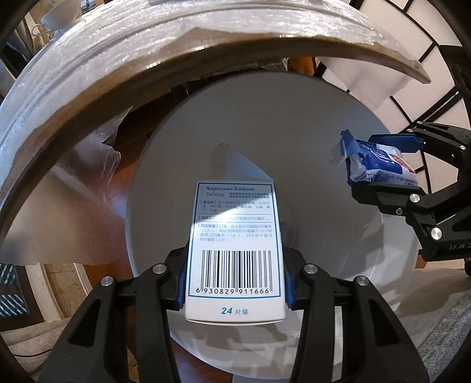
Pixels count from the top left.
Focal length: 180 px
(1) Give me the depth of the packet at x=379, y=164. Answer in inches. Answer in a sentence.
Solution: From the lens, the packet at x=379, y=164 is about 3.4 inches away.
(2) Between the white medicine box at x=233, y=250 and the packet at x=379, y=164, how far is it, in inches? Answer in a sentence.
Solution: In the real scene, the packet at x=379, y=164 and the white medicine box at x=233, y=250 are separated by 4.0 inches, point to point.
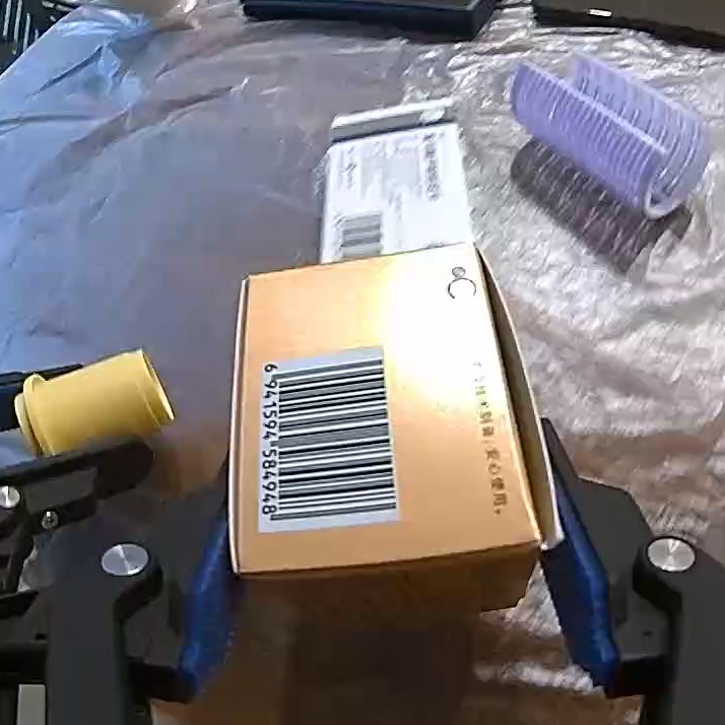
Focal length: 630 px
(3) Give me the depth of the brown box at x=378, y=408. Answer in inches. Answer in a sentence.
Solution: From the lens, the brown box at x=378, y=408 is about 3.7 inches away.
